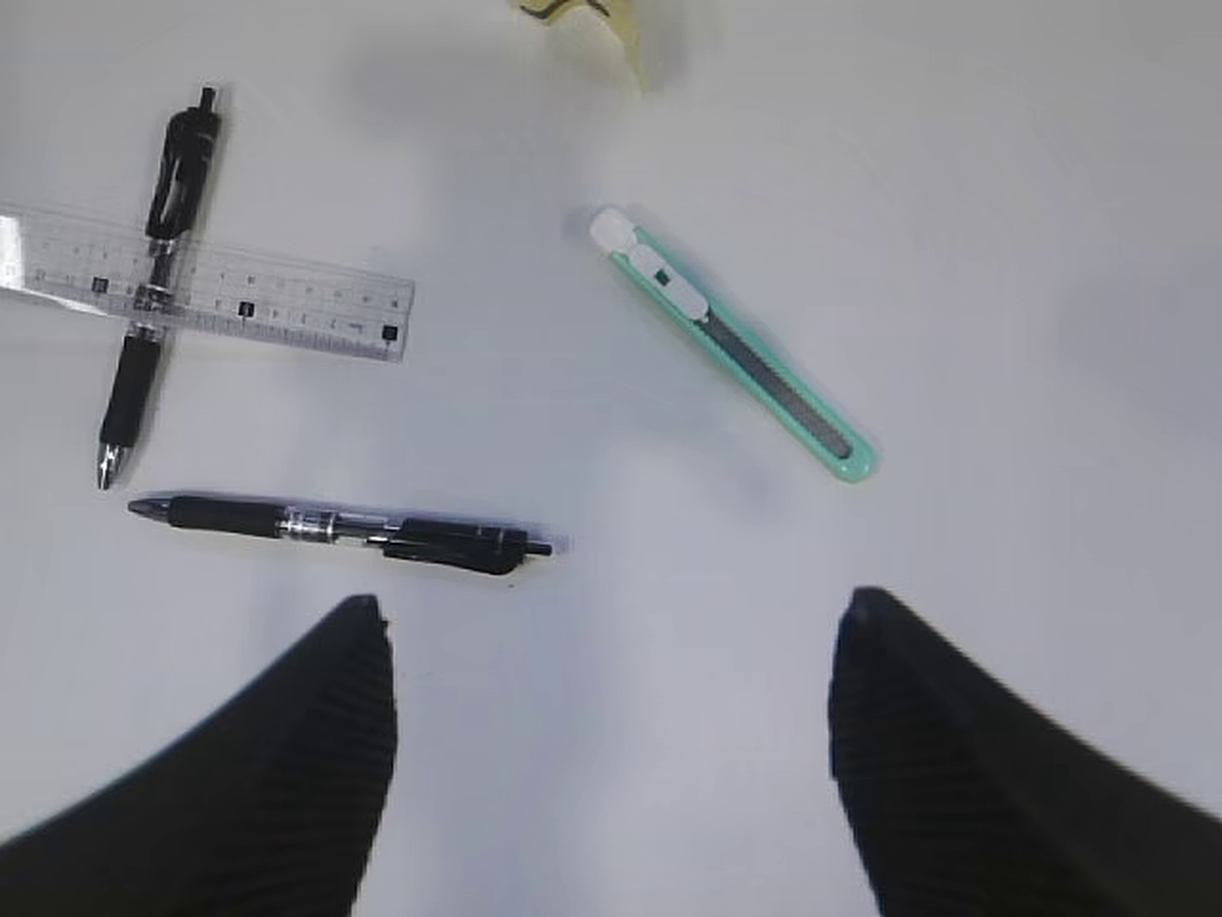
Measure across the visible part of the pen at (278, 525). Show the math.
Physical size ~ 14.5 cm
Endpoints: (128, 509), (543, 555)
Size in pixels = sqrt((543 - 128)**2 + (555 - 509)**2) = 418 px
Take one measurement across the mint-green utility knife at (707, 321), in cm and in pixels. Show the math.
Physical size ~ 12.8 cm
Endpoints: (597, 215), (867, 474)
Size in pixels = sqrt((867 - 597)**2 + (474 - 215)**2) = 374 px
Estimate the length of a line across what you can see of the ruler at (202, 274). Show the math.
Physical size ~ 3.1 cm
Endpoints: (192, 329), (208, 245)
Size in pixels = sqrt((208 - 192)**2 + (329 - 245)**2) = 86 px
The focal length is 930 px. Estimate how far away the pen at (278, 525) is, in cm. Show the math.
Distance = focal length * physical size / size in pixels = 930 * 14.5 / 418 = 32.3 cm
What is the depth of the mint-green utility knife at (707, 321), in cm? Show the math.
Distance = focal length * physical size / size in pixels = 930 * 12.8 / 374 = 31.8 cm
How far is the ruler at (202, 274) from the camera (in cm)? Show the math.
Distance = focal length * physical size / size in pixels = 930 * 3.1 / 86 = 33.5 cm
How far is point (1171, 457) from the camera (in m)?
0.319
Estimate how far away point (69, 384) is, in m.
0.339
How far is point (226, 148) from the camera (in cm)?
34.4
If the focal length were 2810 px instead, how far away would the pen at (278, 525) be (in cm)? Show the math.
Distance = focal length * physical size / size in pixels = 2810 * 14.5 / 418 = 97.5 cm
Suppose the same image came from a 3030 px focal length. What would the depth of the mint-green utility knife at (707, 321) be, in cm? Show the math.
Distance = focal length * physical size / size in pixels = 3030 * 12.8 / 374 = 103.7 cm
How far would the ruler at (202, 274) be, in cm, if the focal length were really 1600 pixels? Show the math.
Distance = focal length * physical size / size in pixels = 1600 * 3.1 / 86 = 57.7 cm
